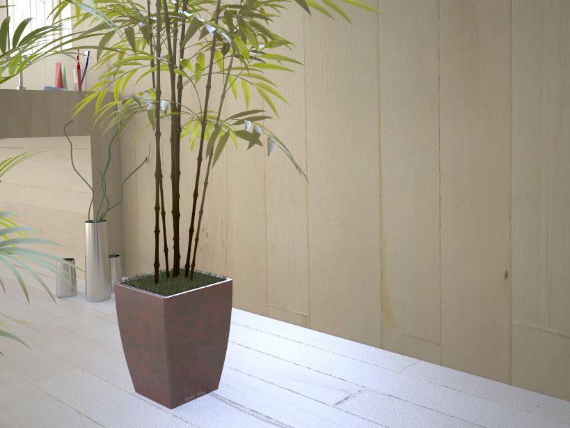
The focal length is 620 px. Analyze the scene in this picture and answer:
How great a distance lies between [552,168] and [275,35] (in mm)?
699

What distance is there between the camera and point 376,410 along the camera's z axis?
140 centimetres

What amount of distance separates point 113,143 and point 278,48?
37.8 inches

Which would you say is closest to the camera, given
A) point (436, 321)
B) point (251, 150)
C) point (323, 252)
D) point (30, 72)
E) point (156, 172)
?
point (156, 172)

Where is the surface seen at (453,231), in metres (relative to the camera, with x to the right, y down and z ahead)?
(0.43, 0.04, 1.57)

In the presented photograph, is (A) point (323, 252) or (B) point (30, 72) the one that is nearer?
(A) point (323, 252)

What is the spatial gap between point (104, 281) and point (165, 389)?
37.2 inches

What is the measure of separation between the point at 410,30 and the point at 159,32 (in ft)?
2.22

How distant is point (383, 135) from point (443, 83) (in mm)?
225

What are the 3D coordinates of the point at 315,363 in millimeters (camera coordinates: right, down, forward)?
(81, 392, 1673)

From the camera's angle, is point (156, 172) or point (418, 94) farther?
point (418, 94)

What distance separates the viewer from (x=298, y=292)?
1.96m

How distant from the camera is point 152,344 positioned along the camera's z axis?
1.41 m

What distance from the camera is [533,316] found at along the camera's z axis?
1.47 metres

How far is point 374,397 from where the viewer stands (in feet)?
4.82

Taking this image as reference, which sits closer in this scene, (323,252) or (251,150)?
(323,252)

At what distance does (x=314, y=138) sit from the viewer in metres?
1.84

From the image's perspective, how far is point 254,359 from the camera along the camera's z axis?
171 cm

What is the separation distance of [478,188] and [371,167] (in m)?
0.32

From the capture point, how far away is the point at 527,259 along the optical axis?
1.45 meters

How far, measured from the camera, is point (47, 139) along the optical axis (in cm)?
268

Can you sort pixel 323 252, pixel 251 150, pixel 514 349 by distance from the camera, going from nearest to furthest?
pixel 514 349, pixel 323 252, pixel 251 150

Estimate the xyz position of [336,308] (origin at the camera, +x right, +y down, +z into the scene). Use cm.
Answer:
(15, 28, 186)
